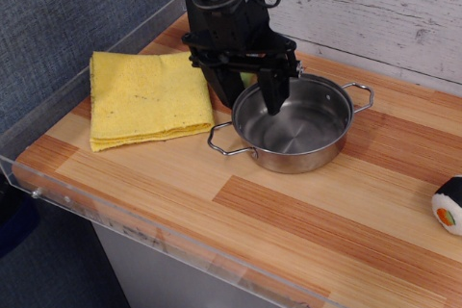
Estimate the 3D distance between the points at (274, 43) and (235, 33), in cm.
3.1
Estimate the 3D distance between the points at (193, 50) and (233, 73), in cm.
3.9
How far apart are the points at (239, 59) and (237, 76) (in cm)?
3.6
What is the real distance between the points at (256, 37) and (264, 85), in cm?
3.8
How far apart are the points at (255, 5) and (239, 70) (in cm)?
5.6
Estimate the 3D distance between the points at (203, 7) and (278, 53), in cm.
6.4
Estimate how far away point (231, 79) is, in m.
0.50
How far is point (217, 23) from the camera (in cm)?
43.9
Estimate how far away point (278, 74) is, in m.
0.46
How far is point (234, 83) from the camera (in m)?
0.51
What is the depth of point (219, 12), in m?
0.43
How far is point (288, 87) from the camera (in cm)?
49.0
